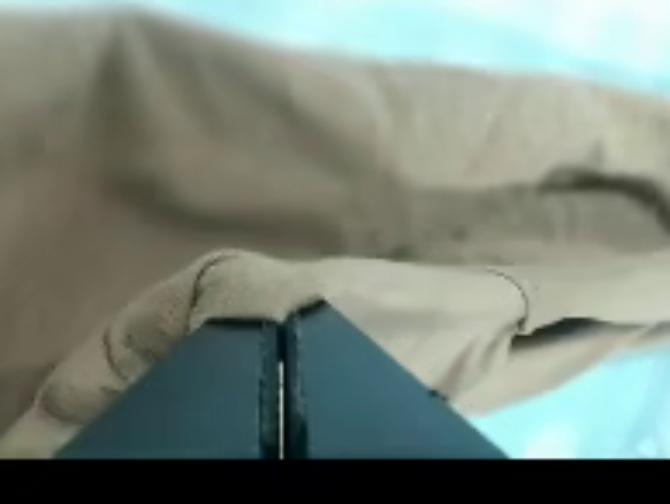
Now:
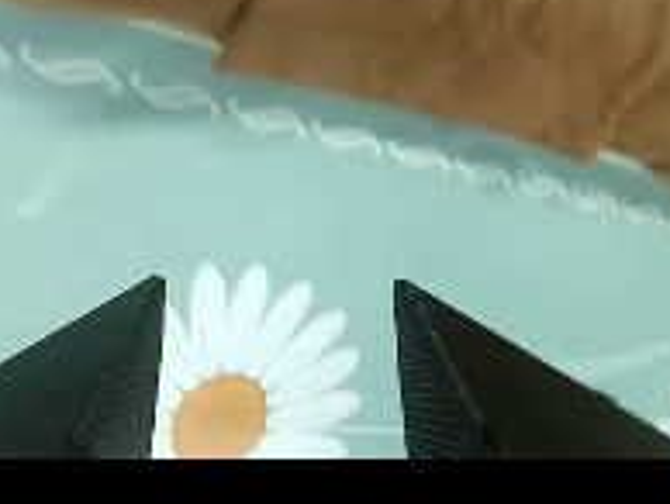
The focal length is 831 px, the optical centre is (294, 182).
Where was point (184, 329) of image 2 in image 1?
out of view
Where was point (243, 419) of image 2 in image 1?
out of view
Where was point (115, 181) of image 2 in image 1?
out of view
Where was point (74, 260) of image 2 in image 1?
out of view
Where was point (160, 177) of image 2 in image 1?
out of view
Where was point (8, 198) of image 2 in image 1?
out of view
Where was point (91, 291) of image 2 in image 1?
out of view
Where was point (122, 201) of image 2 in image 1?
out of view
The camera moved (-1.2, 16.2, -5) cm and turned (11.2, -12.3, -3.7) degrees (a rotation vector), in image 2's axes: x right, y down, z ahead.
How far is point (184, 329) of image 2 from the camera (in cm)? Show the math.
Match in image 1: out of view, so can't triangulate
Depth ~ 28.7 cm
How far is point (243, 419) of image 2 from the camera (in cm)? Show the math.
Match in image 1: out of view, so can't triangulate
Depth ~ 30.4 cm
